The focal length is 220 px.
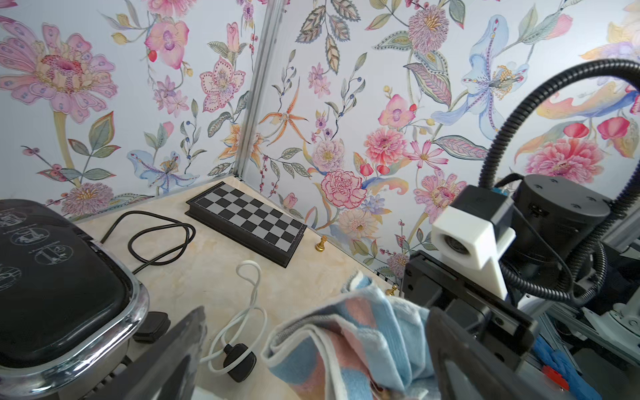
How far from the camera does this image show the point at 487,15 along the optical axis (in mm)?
510

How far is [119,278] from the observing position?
8.18 inches

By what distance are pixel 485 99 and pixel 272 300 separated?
2.248 ft

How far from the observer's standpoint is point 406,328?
13.6 centimetres

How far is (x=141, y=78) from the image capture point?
492mm

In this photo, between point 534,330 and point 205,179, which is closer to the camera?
point 534,330

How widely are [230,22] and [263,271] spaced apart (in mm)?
632

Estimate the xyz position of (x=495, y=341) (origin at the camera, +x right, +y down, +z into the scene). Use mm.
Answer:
(134, 103, 167)

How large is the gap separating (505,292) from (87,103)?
68.9 centimetres

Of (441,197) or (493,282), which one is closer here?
(493,282)

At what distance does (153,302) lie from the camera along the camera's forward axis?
41.6 centimetres

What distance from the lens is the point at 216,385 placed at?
0.356m

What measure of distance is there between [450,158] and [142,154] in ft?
2.675

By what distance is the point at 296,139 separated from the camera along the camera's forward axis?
2.635ft

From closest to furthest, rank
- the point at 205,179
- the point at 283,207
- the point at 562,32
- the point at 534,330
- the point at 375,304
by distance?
the point at 375,304
the point at 534,330
the point at 562,32
the point at 205,179
the point at 283,207

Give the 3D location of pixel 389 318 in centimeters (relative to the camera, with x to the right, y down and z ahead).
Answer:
(4.2, 6.7, 13.0)

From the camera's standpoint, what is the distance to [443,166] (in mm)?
631

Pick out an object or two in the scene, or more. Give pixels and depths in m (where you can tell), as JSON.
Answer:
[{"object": "small brass pawn", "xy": [322, 243], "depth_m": 0.702}, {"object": "looped white cord", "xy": [249, 311]}]
